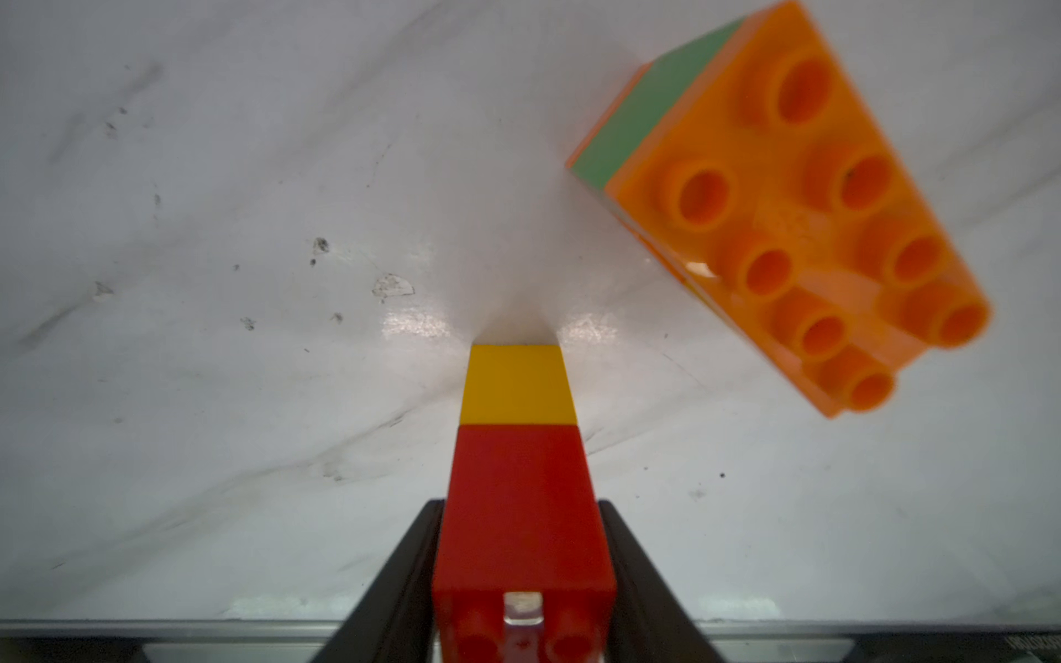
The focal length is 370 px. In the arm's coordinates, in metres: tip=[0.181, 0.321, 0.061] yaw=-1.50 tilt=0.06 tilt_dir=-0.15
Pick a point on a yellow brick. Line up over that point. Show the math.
Yellow brick: at (517, 390)
Where the gripper would land: (519, 404)
Offset right in the picture ~ -0.001 m
Offset up in the picture ~ 0.024 m
Picture right, in the arm's axes = (cos(yaw), sin(yaw)) = (cos(-1.50), sin(-1.50)) = (0.071, -0.997)
Picture up, in the arm's axes = (-sin(yaw), cos(yaw)) = (0.997, 0.071)
Move = offset right * picture right + offset up * picture up = -0.001 * (0.071, -0.997) + 0.024 * (0.997, 0.071) = (0.024, 0.003) m
Target = tip + move = (0.181, 0.321) + (0.024, 0.003) = (0.205, 0.324) m
Distance to move = sqrt(0.024**2 + 0.003**2) = 0.024 m
Lined up before moving (within 0.02 m)? 0.024 >= 0.02, so no
